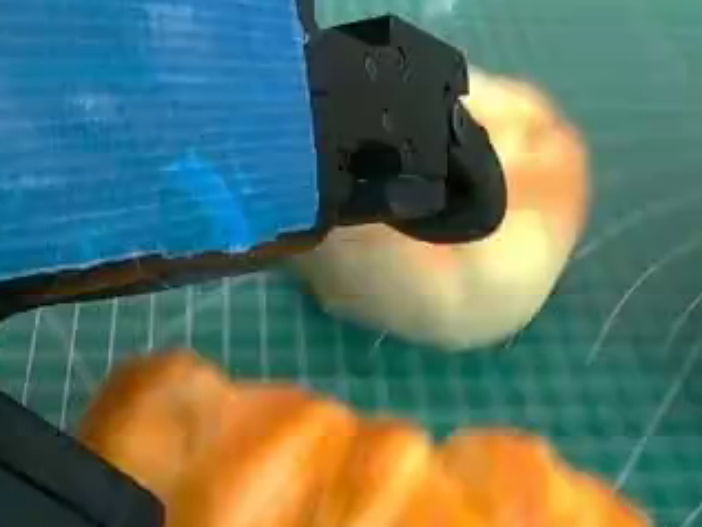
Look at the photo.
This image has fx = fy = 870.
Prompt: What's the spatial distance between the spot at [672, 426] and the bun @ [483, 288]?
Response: 5.8 centimeters.

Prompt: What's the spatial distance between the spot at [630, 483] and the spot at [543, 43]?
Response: 19.0 centimeters.

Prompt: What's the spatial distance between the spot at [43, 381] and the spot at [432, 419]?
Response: 9.5 centimeters.

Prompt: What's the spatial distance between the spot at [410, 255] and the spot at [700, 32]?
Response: 20.5 centimeters.

